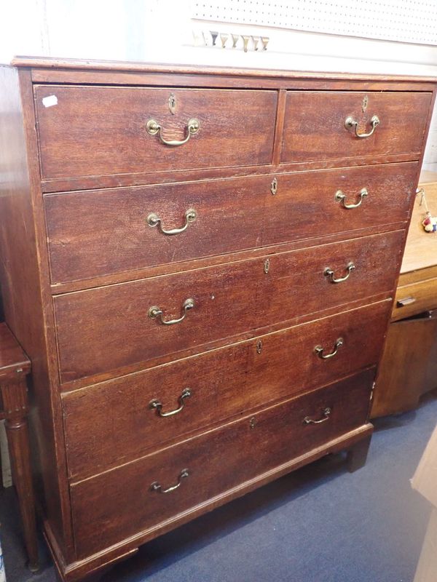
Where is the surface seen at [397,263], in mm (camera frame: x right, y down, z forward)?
(573, -88, 1670)

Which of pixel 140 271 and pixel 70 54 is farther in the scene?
pixel 70 54

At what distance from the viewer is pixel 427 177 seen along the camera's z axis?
238 cm

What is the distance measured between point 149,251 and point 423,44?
1.76 meters

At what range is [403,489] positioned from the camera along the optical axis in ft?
6.29

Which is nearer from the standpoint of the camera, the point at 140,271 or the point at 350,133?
the point at 140,271

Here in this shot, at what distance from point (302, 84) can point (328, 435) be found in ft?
3.82

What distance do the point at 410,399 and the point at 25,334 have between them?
1605 millimetres

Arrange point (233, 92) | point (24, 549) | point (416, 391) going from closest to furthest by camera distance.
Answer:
point (233, 92), point (24, 549), point (416, 391)

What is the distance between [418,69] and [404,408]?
1473mm

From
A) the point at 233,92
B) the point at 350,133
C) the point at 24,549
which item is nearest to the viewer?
the point at 233,92

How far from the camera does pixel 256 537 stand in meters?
1.69

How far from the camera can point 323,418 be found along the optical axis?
1746mm

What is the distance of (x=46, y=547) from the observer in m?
1.62

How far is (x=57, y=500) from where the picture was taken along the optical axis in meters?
1.30

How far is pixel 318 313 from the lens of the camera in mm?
1539

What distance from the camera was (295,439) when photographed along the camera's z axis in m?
1.71

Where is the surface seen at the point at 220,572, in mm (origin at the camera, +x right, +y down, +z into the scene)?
(5, 849, 1571)

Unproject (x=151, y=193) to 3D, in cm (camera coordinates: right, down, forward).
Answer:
(-14, -20, 109)

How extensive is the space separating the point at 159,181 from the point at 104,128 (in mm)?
159

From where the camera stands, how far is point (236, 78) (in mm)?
1107

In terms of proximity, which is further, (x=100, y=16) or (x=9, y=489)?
(x=9, y=489)

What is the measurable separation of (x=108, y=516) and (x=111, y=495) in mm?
67
